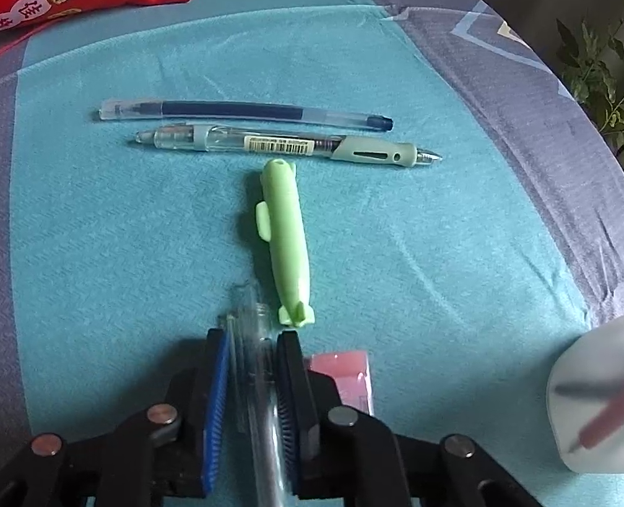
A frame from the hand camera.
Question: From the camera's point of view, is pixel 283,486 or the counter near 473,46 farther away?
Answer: the counter near 473,46

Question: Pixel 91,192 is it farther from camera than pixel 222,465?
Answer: yep

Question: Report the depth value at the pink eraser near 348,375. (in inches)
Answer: 4.8 inches

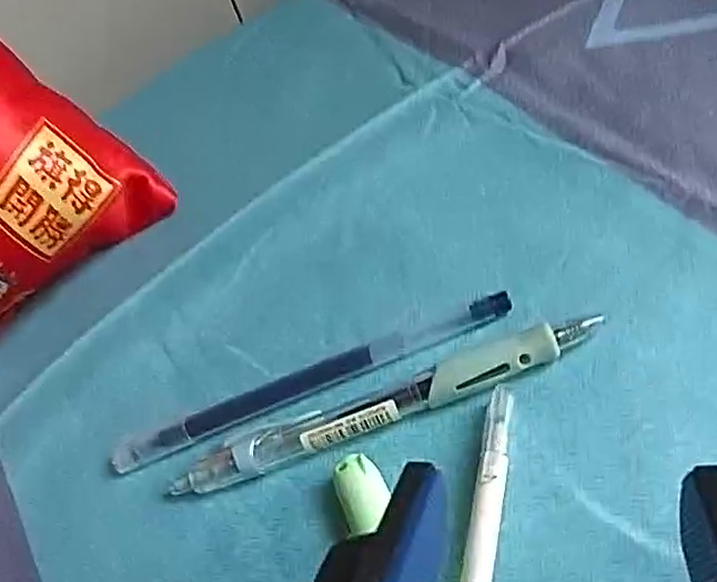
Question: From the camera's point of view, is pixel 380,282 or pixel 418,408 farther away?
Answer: pixel 380,282

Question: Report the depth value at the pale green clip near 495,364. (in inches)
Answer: 7.3 inches

